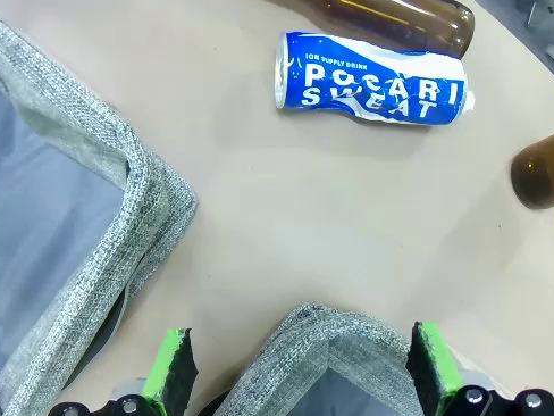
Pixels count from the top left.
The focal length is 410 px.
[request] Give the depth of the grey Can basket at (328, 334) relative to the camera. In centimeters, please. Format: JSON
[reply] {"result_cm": 17.6}
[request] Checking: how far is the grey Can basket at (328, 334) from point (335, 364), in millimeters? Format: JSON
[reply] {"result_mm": 85}
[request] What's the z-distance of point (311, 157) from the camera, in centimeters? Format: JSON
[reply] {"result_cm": 28.0}
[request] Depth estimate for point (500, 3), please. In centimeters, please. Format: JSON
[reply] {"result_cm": 135.7}
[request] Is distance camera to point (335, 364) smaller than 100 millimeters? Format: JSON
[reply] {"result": false}
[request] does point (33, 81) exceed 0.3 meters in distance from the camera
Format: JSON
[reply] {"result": false}
